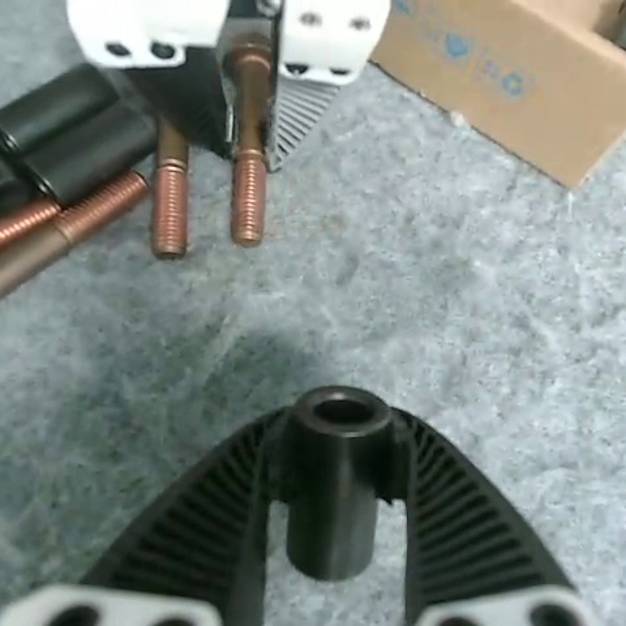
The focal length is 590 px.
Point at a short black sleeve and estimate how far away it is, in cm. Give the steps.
Position in the image: (329, 514)
Opposite edges: (339, 386), (339, 579)
Size in pixels = 579 - 386 = 193 px
Physical size ≈ 3.8 cm
Depth = focal length × physical size / size in pixels = 590 × 3.8 / 193 = 11.6 cm
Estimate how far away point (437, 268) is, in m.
0.188
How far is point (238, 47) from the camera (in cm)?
19.5
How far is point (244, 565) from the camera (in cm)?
8.1
